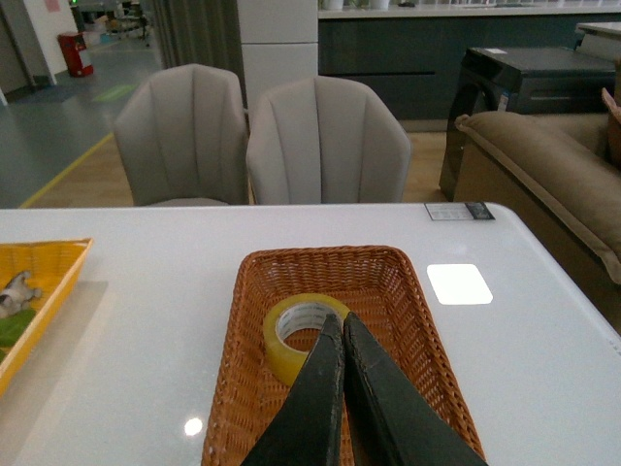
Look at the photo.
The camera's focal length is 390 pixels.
The surface at (x=223, y=94) is it farther from camera than the tape at pixel (x=296, y=335)? Answer yes or no.
Yes.
How far from the camera would you say the surface at (x=331, y=79) is? Roughly is fine. Tell me briefly.
Roughly 113 centimeters from the viewpoint.
Is the surface at (x=158, y=293) at a shallower depth than the surface at (x=86, y=384)? Answer yes or no.
No.
Work out how far the basket at pixel (x=408, y=320) is from the tape at pixel (x=296, y=335). Roughly is fine. Tell me briefly.
That's roughly 15 centimeters.
How far is the surface at (x=86, y=384) away from the surface at (x=542, y=395)? Roughly is fine. Tell me briefly.
56 centimeters or so.
Taking depth into account, what's the distance between the surface at (x=223, y=94) and the surface at (x=331, y=79)? Roughly is fine. Tell me briefly.
Best guess: 39 centimeters.
